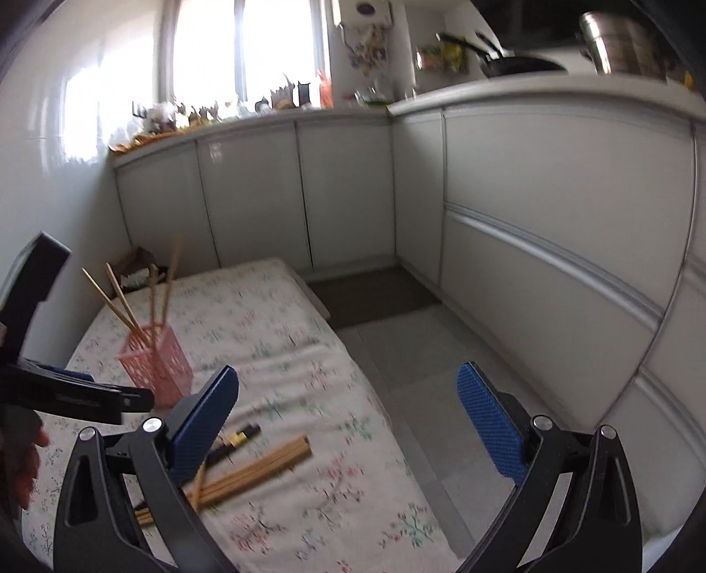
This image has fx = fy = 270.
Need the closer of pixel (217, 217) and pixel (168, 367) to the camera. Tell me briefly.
The closer one is pixel (168, 367).
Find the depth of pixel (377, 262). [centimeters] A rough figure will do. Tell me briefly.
I'd estimate 127 cm.
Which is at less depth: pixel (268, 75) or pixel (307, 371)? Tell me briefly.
The closer one is pixel (307, 371).
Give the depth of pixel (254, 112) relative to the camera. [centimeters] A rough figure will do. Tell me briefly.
I'd estimate 126 cm.
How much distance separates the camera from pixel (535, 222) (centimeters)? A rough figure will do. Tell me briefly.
48 cm from the camera.
